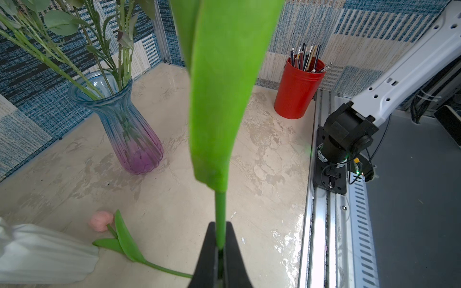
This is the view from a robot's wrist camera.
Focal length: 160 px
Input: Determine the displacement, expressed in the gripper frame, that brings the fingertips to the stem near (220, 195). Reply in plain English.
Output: 0.2 centimetres to the left, 3.1 centimetres up and 0.5 centimetres back in the gripper frame.
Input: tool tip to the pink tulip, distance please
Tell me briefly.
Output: Around 34.5 centimetres, I'd say.
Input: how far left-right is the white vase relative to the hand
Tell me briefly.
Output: Roughly 23.7 centimetres to the left.
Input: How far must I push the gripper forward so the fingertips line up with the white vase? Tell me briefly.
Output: Estimated 6.3 centimetres.
